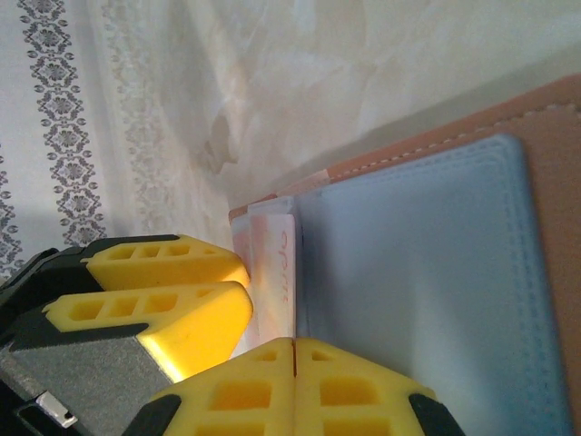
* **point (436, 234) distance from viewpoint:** 6.8 cm
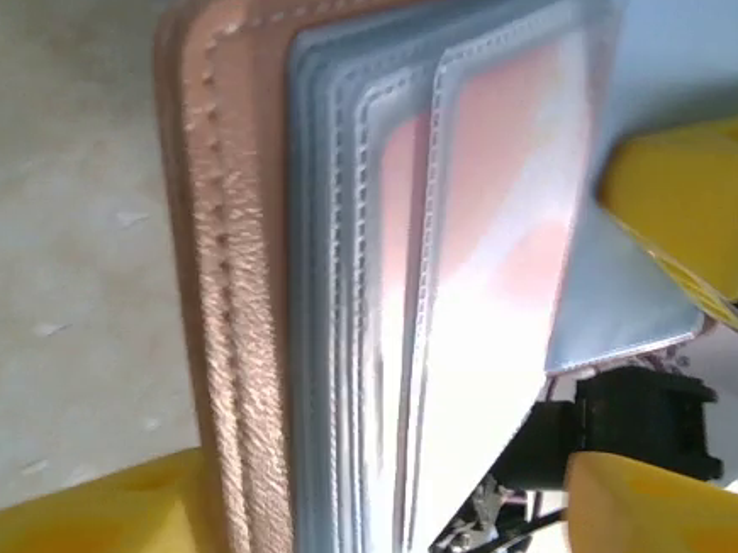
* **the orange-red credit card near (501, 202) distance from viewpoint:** 10.0 cm
